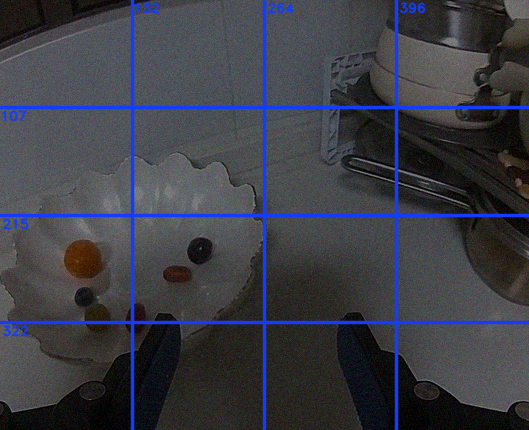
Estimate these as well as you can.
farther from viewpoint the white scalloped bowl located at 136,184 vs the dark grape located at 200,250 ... the white scalloped bowl
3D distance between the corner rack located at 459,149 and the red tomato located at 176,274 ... 0.318 m
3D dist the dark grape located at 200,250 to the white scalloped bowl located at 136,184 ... 0.139 m
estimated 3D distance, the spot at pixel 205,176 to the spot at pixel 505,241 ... 0.337 m
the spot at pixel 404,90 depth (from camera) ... 0.346 m
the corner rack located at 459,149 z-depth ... 0.325 m
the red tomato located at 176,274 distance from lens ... 0.364 m
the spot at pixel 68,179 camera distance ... 0.434 m
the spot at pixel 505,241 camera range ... 0.289 m
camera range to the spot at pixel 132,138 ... 0.442 m
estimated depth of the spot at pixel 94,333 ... 0.317 m
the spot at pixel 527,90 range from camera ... 0.225 m
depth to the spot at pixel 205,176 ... 0.428 m
